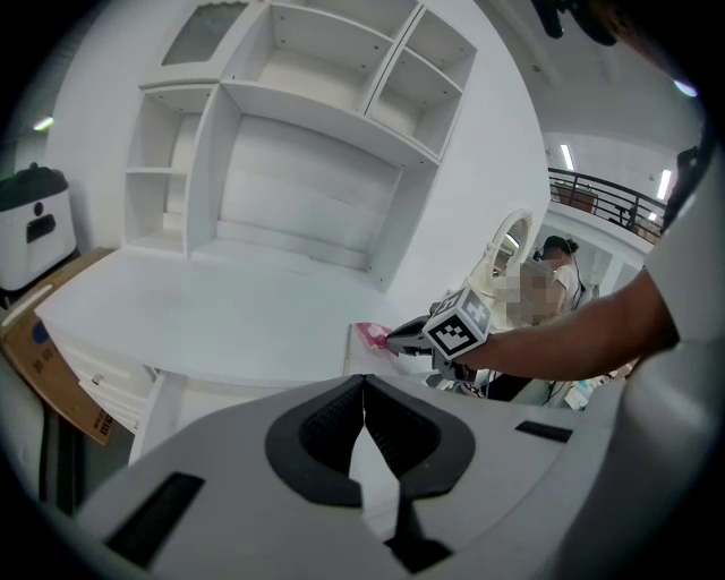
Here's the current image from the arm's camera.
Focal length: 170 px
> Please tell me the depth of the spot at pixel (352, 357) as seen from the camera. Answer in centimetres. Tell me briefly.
The distance between the lens and the spot at pixel (352, 357) is 33 centimetres.
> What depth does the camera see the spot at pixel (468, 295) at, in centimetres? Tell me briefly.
The estimated depth of the spot at pixel (468, 295) from the camera is 22 centimetres.
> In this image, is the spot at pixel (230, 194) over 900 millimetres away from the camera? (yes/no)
No.
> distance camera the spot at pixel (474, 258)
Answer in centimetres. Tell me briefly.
The camera sees the spot at pixel (474, 258) at a depth of 111 centimetres.
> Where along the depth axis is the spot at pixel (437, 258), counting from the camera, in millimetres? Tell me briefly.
The spot at pixel (437, 258) appears at a camera distance of 995 millimetres.
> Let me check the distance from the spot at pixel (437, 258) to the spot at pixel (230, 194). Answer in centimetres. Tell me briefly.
The spot at pixel (437, 258) and the spot at pixel (230, 194) are 110 centimetres apart.
